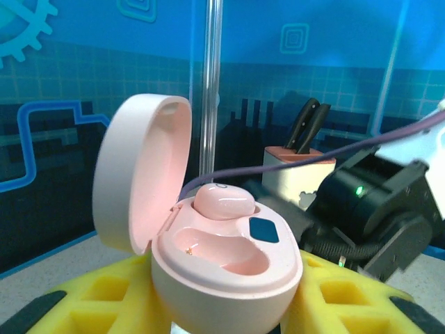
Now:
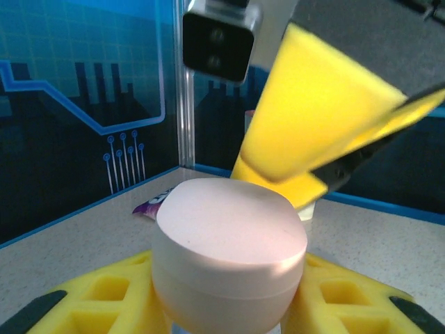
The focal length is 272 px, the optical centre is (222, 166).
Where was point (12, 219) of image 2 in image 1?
[69, 226]
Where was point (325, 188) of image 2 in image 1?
moved
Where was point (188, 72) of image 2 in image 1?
[213, 103]
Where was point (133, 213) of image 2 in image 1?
hidden
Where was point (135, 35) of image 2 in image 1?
[173, 73]
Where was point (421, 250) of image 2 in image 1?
[406, 275]
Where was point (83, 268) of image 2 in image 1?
hidden
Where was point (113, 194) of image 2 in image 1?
hidden
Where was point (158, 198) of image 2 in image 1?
hidden
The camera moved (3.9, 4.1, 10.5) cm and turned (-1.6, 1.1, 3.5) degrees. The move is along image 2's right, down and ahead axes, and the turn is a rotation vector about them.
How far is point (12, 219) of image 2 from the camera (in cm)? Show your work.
Match in image 1: (69, 226)
Lens distortion: small
Corrected for the turn = (69, 226) rotated by (1.6, -1.1, -3.5) degrees = (67, 228)
Parallax in x = 67 - 12 = 55 px
Pixels from centre = 67 - 222 = -155 px
Depth = (focal length * move right - pixels from centre * move ahead) / parallax = (272 * 3.9 - (-155) * 10.5) / 55 = (1060.8 - (-1627.5)) / 55 = 2688.3 / 55 = 48.9 cm
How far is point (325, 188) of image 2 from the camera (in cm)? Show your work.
Match in image 1: it moved, so can't triangulate
Depth ~ 14.9 cm
